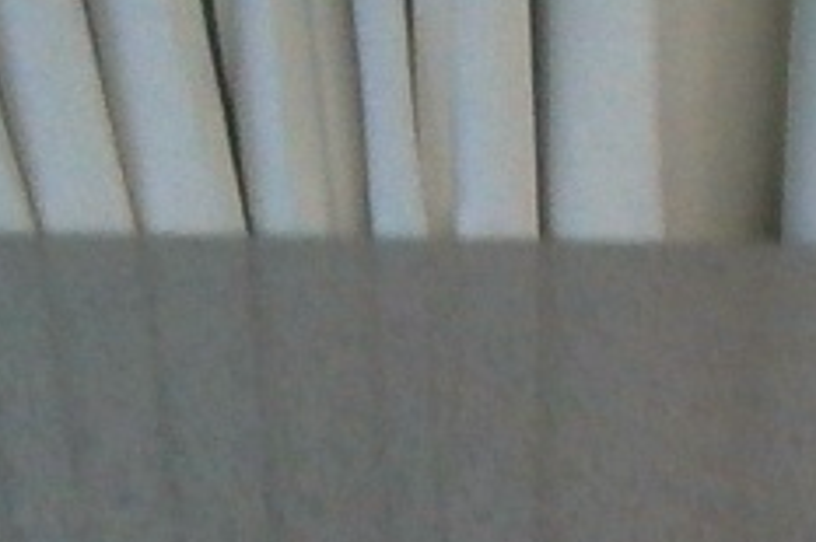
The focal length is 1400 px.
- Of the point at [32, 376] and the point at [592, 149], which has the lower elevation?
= point at [32, 376]
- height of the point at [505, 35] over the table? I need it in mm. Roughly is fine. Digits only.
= 100
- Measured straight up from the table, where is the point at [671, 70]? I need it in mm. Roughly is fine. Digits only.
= 82
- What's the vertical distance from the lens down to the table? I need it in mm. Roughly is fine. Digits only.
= 269
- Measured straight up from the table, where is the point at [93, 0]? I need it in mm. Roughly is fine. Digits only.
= 112
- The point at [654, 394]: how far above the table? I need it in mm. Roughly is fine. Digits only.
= 0
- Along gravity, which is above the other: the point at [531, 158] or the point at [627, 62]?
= point at [627, 62]
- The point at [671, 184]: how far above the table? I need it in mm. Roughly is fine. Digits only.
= 26
